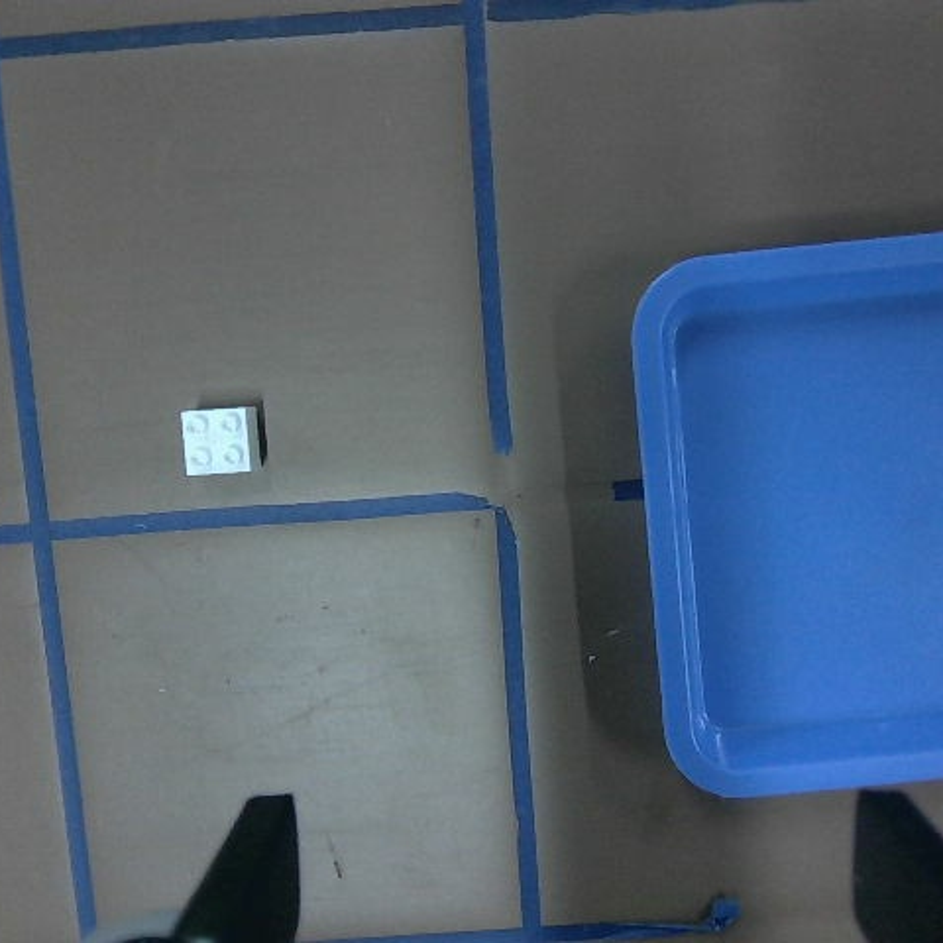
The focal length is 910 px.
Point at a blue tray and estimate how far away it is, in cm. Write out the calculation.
Pixel: (887, 423)
Edges: (878, 240), (925, 776)
Span in pixels = sqrt((925 - 878)**2 + (776 - 240)**2) = 538 px
True span ~ 26.6 cm
Distance = focal length * true span / span in pixels = 910 * 26.6 / 538 = 45.0 cm
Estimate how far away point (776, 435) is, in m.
0.469
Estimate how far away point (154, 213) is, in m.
0.464
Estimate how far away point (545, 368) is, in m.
0.469
